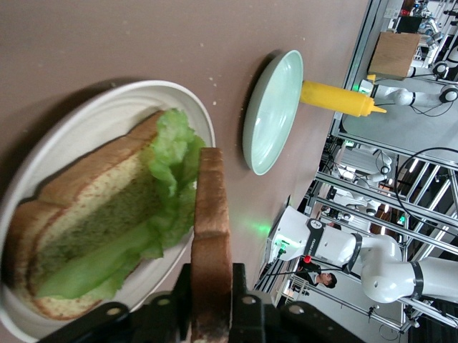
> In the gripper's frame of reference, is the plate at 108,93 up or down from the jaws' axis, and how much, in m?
0.110 m up
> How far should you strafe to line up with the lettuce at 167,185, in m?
0.038 m to the left
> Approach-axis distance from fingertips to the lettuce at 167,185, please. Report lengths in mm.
52 mm
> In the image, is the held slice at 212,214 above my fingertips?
yes
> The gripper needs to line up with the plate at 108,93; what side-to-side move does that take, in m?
0.061 m to the left
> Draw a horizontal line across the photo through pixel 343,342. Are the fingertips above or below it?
above
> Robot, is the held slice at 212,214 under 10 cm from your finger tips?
yes
